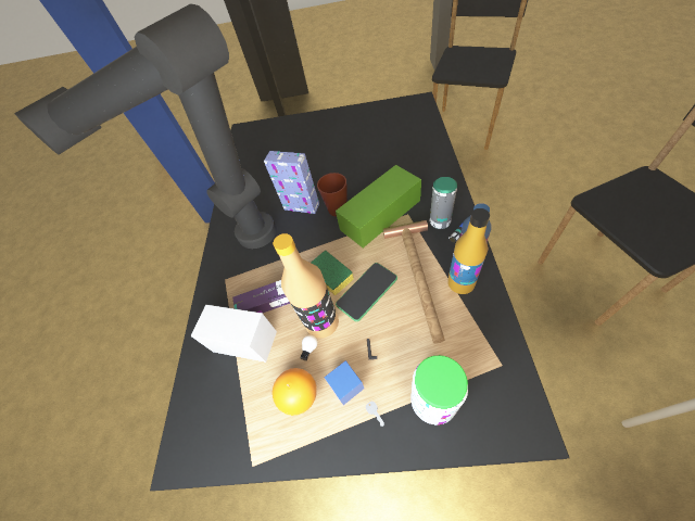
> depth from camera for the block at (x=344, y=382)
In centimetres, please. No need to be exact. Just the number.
63
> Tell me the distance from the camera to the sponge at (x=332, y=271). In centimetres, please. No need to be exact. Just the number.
79
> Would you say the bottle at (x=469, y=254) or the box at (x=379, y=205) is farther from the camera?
box
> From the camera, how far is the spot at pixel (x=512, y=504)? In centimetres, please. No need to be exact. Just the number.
124
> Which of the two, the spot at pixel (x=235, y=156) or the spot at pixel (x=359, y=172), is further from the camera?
spot at pixel (x=359, y=172)
